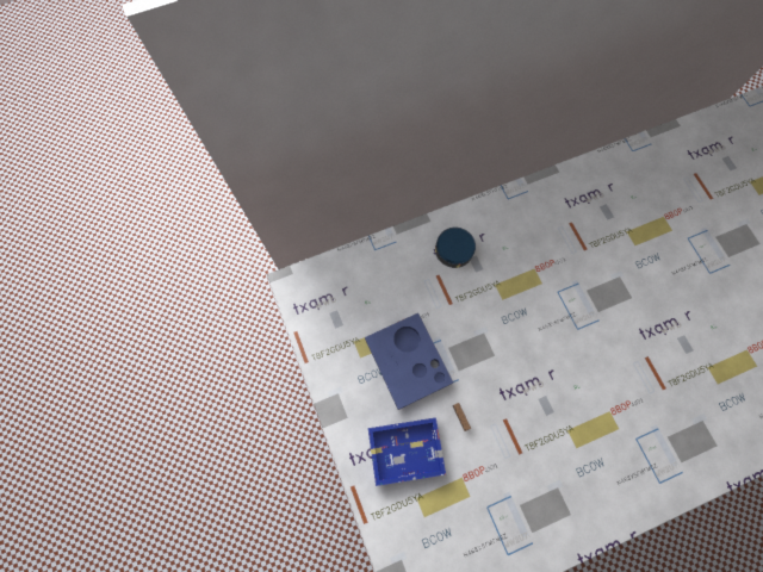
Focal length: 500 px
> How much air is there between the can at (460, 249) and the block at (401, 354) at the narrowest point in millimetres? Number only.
126
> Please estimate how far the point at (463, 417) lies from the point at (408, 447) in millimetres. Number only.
122
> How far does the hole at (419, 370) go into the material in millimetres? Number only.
10
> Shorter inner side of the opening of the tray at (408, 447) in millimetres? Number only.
89
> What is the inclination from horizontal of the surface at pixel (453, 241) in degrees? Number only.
0
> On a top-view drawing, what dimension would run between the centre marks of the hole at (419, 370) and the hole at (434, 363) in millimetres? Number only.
34
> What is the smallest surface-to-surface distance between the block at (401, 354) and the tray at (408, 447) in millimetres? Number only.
26
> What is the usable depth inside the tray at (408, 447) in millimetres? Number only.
17
